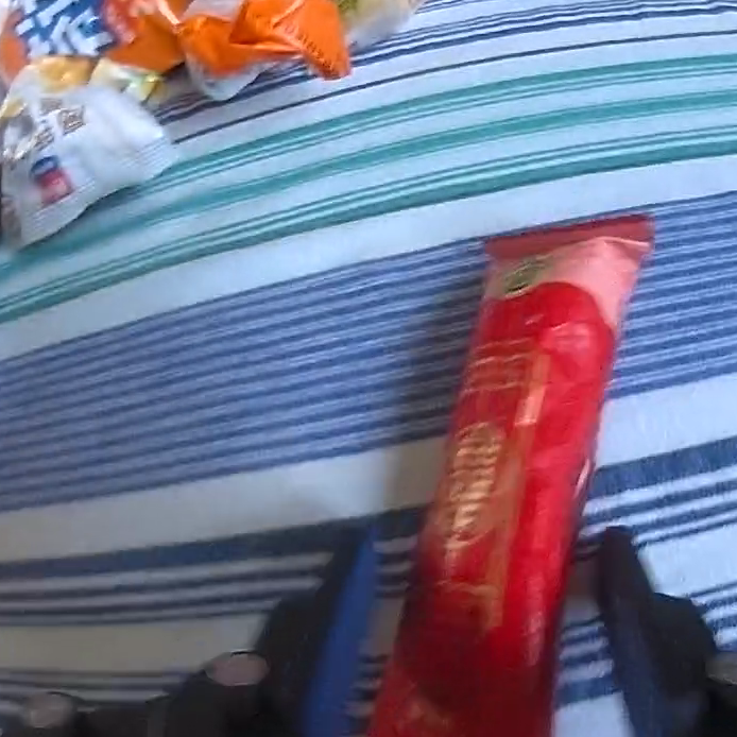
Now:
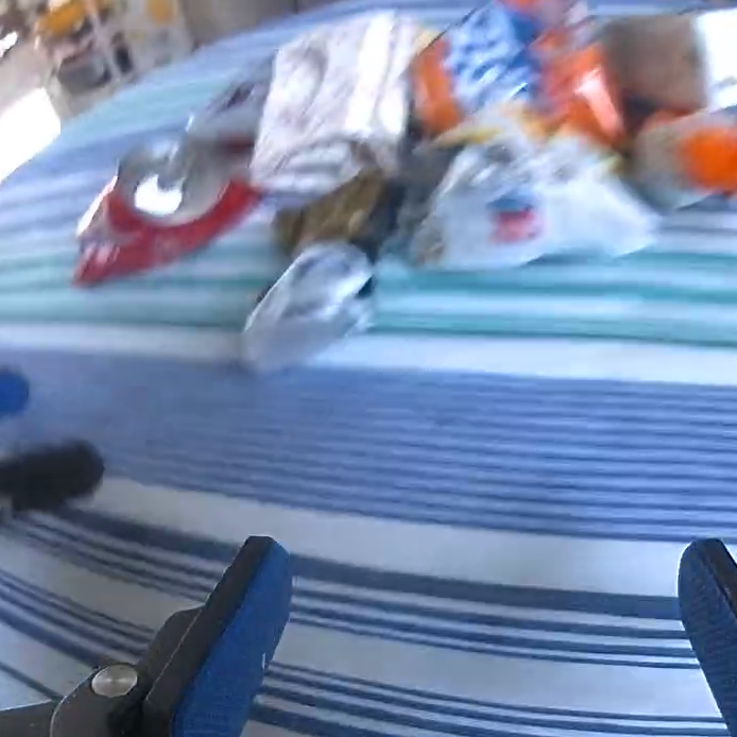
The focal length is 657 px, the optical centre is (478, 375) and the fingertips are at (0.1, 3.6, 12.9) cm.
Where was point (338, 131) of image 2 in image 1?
out of view
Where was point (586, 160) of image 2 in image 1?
[100, 95]
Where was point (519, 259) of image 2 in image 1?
[73, 214]
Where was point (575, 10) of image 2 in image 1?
out of view
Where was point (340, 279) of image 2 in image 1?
out of view
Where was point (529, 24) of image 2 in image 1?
out of view
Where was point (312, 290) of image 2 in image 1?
out of view
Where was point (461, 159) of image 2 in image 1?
[7, 137]
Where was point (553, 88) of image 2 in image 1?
[115, 18]
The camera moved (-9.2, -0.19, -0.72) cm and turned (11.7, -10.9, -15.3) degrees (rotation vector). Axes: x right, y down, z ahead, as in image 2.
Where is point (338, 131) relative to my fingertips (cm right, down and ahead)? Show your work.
Same point in image 1: out of view, so can't triangulate
Depth by eye ≈ 23.7 cm
Right of the camera ≈ -5.4 cm
Down from the camera ≈ -9.4 cm
Offset = (right, down, depth) - fingertips = (-5.4, -9.4, 23.7) - (0.1, 3.6, 12.9) = (-5.5, -13.0, 10.8) cm
Between the fingers? no
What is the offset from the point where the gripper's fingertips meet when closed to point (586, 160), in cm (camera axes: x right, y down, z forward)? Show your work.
Same point in image 1: (100, 95)
Lens distortion: too large to triangulate
Depth by eye ≈ 20.0 cm
Right of the camera ≈ 3.5 cm
Down from the camera ≈ -6.8 cm
Offset = (right, down, depth) - fingertips = (3.5, -6.8, 20.0) - (0.1, 3.6, 12.9) = (3.4, -10.4, 7.1) cm
Between the fingers? no
